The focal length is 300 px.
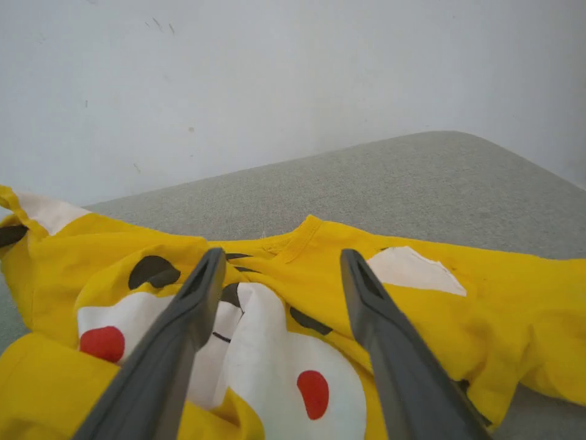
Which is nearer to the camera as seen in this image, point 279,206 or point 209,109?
point 279,206

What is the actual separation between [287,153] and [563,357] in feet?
1.629

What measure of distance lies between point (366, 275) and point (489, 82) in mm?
615

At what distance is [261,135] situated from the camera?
555 mm

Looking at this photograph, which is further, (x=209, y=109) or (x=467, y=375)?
(x=209, y=109)

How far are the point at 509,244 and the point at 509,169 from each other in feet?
0.486

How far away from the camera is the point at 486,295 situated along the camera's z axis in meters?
0.185

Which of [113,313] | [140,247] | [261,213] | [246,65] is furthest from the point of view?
[246,65]

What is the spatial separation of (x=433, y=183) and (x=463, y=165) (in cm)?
6.4

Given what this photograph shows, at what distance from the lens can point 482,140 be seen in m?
0.430

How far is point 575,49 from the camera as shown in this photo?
52.1 cm

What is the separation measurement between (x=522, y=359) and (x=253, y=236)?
0.213m

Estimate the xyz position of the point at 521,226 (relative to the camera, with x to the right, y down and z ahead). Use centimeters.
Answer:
(19.5, 0.6, 26.0)

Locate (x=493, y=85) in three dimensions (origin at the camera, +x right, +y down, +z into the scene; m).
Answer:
(0.363, -0.244, 0.546)

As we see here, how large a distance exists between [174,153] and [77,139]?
168mm

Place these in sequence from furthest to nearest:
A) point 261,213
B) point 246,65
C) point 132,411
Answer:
point 246,65 → point 261,213 → point 132,411

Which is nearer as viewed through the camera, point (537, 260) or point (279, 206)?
point (537, 260)

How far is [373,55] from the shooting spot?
49.8cm

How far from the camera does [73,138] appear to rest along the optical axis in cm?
51.5

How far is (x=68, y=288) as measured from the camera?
0.181 meters

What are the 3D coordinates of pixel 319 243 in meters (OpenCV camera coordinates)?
(0.021, 0.019, 0.248)

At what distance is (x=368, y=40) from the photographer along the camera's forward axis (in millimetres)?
483

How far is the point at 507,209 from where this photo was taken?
0.280 metres
